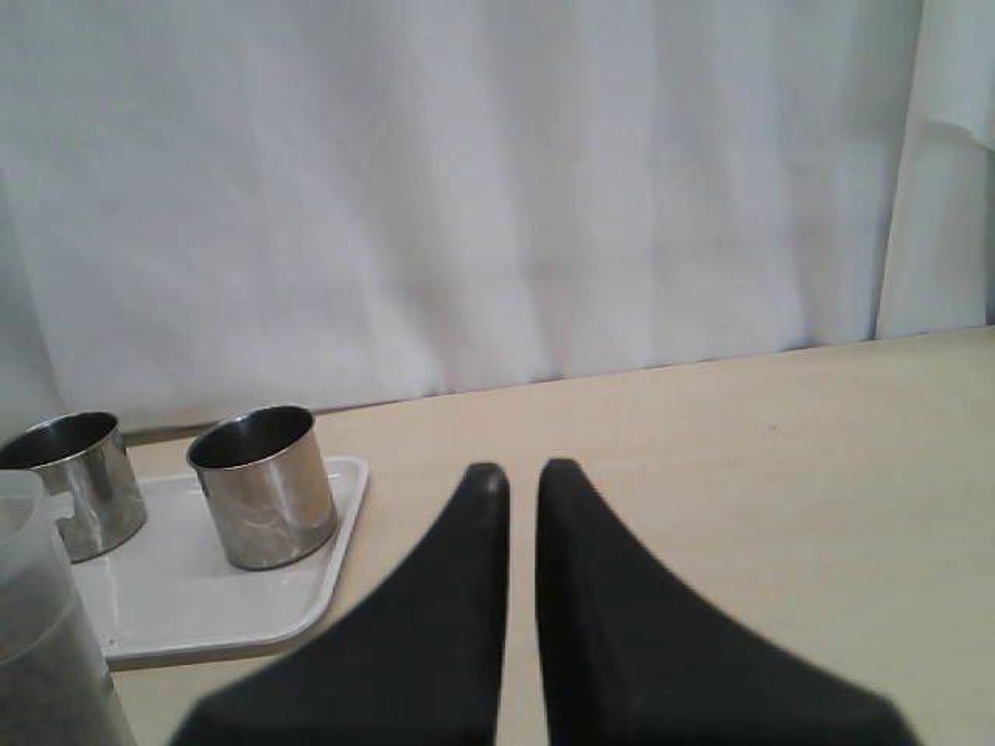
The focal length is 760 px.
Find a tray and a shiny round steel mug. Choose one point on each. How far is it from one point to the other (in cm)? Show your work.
Tray: at (167, 594), depth ≈ 49.9 cm
Shiny round steel mug: at (265, 532), depth ≈ 50.2 cm
Difference in the image plane ≈ 7.3 cm
Depth difference = 50.2 − 49.9 = 0.3 cm
Distance = √(difference in the image plane² + depth difference²) = √(7.3² + 0.3²) = 7.3 cm
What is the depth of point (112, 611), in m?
0.489
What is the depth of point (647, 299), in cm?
71.3
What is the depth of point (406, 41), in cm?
61.1
